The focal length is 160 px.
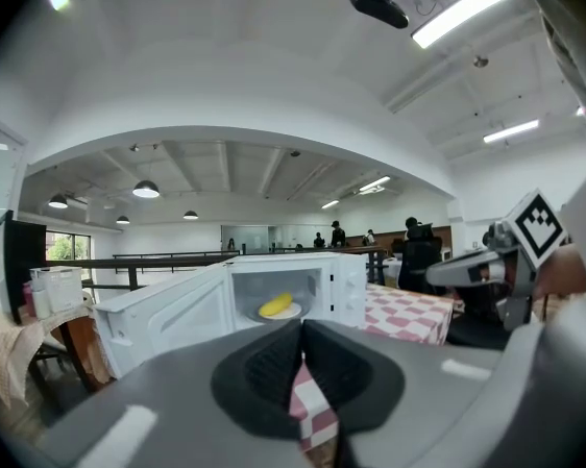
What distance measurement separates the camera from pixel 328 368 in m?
0.074

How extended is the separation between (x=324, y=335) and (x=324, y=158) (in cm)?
391.6

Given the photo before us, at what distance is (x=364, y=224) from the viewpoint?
495.3cm

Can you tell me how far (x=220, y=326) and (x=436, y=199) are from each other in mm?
5379

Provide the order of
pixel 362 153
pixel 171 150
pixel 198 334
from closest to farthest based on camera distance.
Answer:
pixel 198 334
pixel 362 153
pixel 171 150

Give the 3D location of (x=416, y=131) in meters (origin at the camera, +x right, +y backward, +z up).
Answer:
(2.513, -2.423, 2.151)

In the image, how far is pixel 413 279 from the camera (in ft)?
4.150

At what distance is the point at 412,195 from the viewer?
4.055 metres

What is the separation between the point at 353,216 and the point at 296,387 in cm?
528.0

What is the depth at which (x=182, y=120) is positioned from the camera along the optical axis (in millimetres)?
1109

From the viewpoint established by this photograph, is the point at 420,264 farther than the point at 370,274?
No

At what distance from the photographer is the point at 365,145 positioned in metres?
1.820

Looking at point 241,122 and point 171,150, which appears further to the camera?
point 171,150

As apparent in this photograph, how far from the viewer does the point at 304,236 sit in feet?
16.559

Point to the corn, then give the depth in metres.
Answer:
[277, 306], 0.514 metres

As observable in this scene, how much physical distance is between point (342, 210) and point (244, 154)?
342.8cm

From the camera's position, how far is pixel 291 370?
0.275ft

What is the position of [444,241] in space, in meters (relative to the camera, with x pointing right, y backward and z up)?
(4.147, -3.286, -0.147)
